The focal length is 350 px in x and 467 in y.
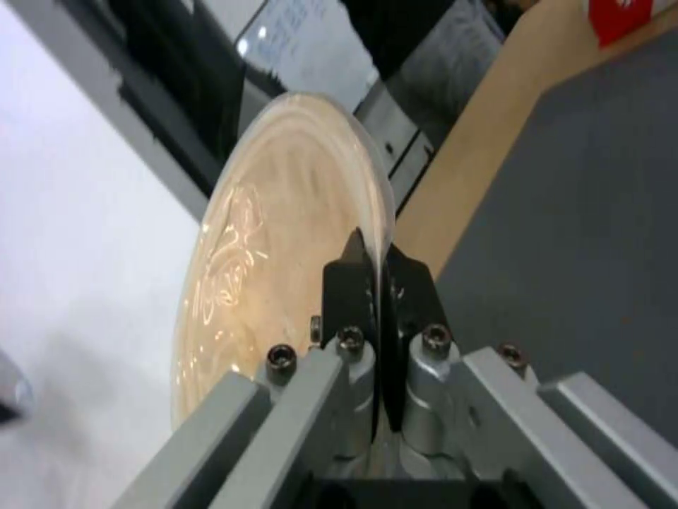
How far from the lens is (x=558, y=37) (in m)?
0.632

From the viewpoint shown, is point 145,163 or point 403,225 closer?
point 145,163

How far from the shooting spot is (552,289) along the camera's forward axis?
33.7 centimetres

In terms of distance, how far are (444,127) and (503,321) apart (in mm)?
1014

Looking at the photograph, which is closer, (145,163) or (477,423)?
(477,423)

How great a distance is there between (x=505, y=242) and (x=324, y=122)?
1.123 feet

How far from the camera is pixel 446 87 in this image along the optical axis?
3.671 feet

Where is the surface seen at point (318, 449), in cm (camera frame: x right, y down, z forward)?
(-0.5, 3.2, 7.6)

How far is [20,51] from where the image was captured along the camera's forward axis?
560 millimetres

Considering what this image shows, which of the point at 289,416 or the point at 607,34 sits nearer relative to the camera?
the point at 289,416

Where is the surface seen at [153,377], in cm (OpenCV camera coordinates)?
(-34.8, 16.9, 63.7)

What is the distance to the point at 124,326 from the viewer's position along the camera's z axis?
0.622 meters

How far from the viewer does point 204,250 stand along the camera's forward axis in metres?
0.223

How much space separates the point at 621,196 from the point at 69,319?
808mm

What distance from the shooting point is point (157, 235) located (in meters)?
0.635

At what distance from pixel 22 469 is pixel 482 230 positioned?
2.663 feet

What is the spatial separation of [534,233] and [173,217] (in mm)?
593

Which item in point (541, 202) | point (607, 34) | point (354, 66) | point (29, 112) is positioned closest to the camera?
point (541, 202)

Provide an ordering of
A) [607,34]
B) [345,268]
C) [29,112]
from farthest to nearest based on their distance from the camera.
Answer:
[29,112] > [607,34] > [345,268]

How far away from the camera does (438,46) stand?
1.062 m

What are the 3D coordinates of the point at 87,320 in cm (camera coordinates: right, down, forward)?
(-45.0, 8.5, 60.6)

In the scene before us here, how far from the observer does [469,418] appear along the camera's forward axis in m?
0.084

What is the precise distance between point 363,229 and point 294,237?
6.4 cm
